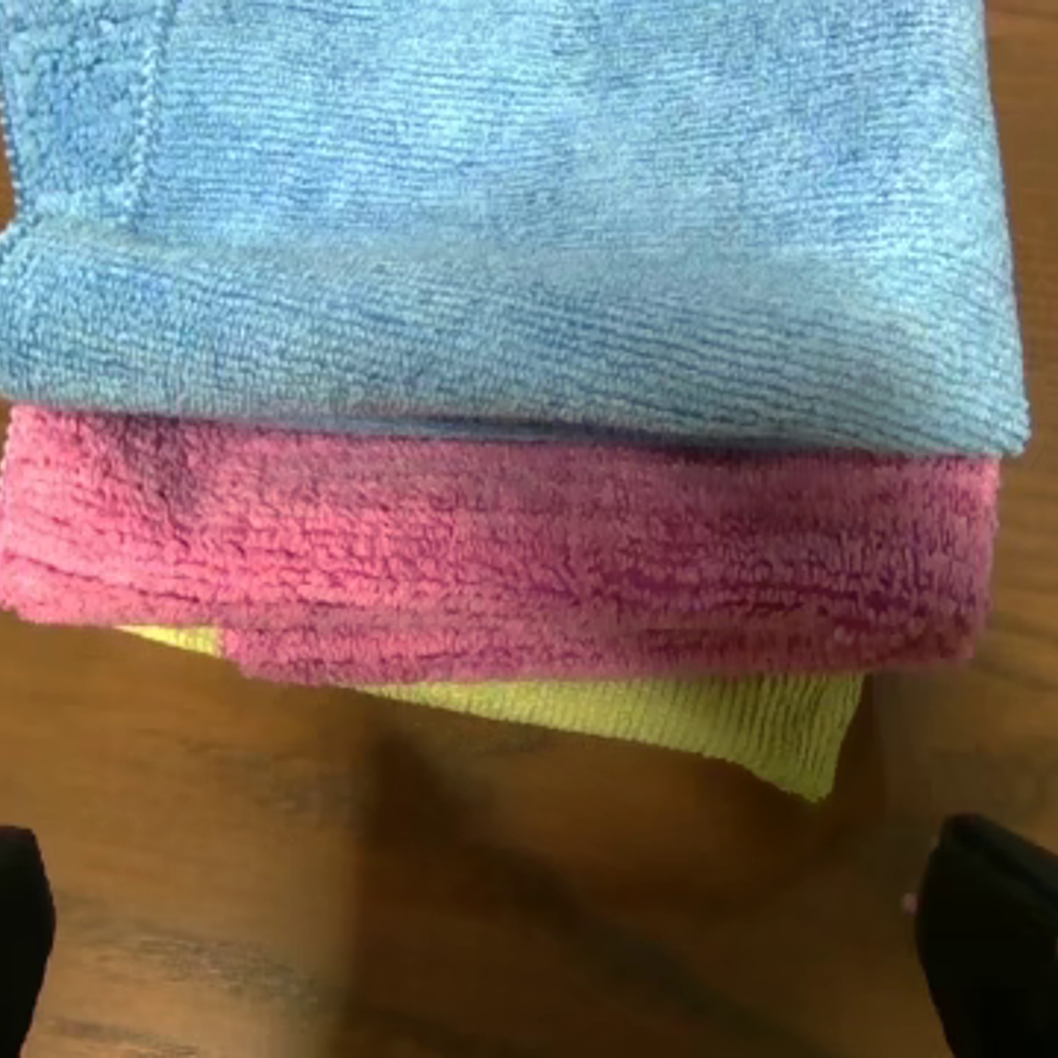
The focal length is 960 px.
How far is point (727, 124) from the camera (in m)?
0.143
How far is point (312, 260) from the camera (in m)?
0.133
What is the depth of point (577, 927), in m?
0.168
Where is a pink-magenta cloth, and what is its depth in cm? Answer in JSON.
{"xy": [389, 559], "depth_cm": 14.4}
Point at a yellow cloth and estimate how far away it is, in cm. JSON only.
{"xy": [762, 721], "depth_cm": 16.2}
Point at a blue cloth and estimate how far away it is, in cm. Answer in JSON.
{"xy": [618, 218], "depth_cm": 13.9}
